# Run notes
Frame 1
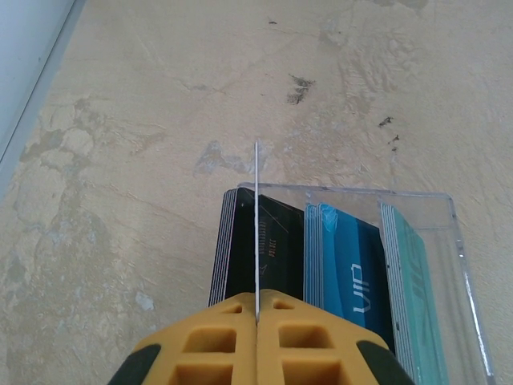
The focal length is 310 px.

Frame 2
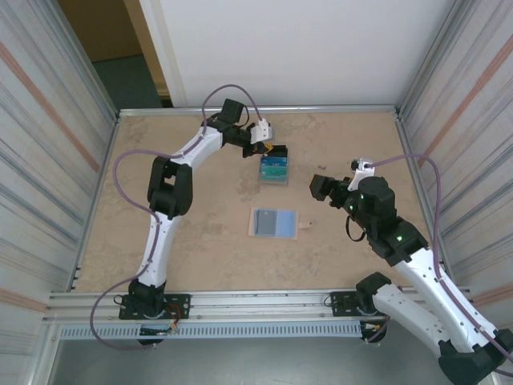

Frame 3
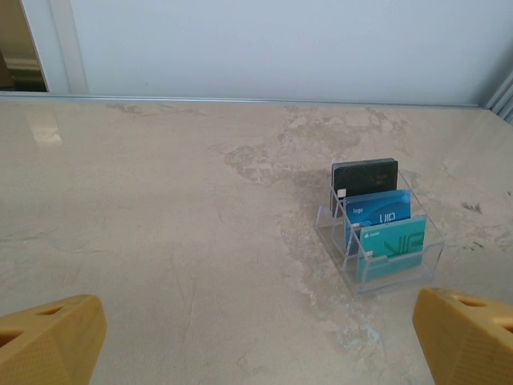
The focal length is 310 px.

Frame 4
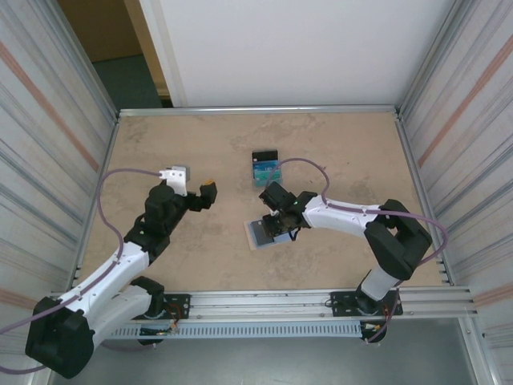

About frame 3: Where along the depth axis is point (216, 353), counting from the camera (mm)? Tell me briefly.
254 millimeters or so.

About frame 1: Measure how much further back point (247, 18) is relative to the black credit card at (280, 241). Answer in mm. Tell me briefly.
Around 187 millimeters, I think.

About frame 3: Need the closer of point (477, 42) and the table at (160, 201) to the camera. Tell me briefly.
Looks like the table at (160, 201).

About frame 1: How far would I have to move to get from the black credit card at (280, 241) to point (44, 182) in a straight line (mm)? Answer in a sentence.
I get 242 millimeters.

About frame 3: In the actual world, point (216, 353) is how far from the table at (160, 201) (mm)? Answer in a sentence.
I'd say 176 millimeters.

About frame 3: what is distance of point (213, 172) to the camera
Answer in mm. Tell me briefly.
Somewhere near 406 millimeters.

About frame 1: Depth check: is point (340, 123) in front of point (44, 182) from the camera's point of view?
Yes

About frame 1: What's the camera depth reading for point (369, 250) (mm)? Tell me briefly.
142 millimeters or so.

